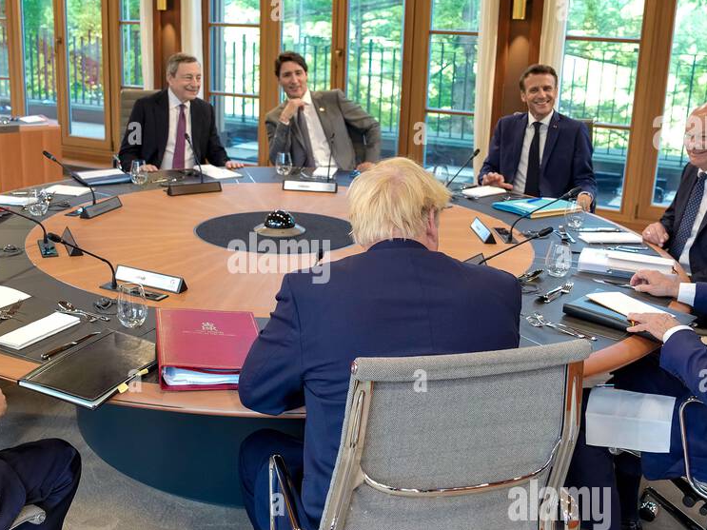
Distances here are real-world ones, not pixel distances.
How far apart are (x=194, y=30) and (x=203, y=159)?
8.72 feet

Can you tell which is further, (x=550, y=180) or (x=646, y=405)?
(x=550, y=180)

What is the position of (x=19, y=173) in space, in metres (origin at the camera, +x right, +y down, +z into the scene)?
(-2.60, -0.71, 6.63)

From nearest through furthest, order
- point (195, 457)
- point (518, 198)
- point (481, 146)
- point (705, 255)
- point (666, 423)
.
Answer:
point (666, 423), point (195, 457), point (705, 255), point (518, 198), point (481, 146)

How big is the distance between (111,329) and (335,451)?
0.98 m

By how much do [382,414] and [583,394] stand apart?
135cm

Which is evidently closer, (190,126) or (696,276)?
(696,276)

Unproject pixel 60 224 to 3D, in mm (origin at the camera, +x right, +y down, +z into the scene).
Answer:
(-1249, -175, 3638)

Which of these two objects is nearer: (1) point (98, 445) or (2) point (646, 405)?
(2) point (646, 405)

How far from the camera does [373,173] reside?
7.19 feet

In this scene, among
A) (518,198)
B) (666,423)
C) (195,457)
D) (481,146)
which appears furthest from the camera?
(481,146)

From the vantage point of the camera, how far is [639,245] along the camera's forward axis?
3606mm

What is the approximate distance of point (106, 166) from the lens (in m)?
8.11

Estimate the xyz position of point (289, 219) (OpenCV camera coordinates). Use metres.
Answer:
(-0.27, -0.19, 3.71)

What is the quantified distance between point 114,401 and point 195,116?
339cm

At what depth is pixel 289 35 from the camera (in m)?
7.41

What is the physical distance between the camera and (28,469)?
2.07 metres

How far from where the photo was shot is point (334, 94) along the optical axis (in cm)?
534

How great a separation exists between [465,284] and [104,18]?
7.10 m

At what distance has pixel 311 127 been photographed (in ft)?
17.3

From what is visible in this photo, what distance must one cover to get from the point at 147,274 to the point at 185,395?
828mm

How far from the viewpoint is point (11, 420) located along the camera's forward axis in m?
3.52

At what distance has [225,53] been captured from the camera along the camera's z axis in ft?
25.4
